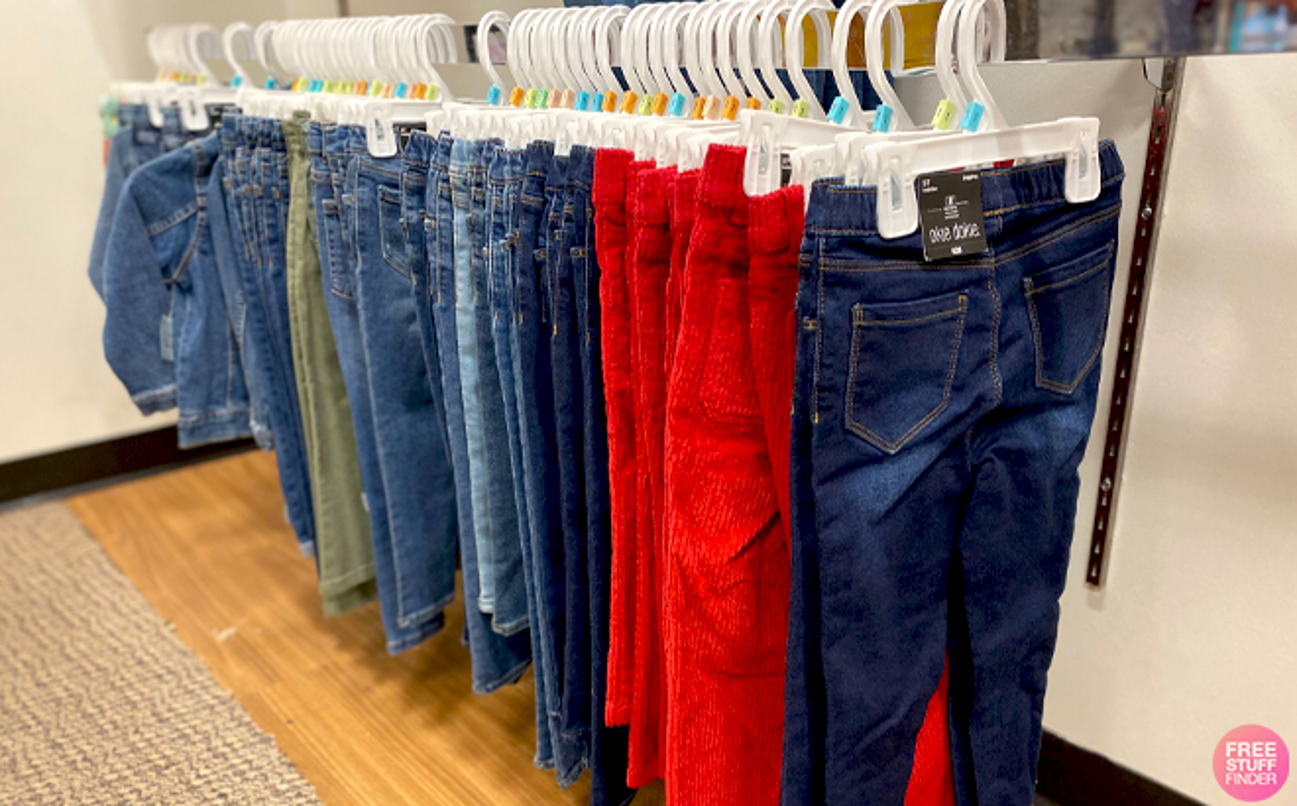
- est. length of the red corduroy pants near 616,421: 470 mm
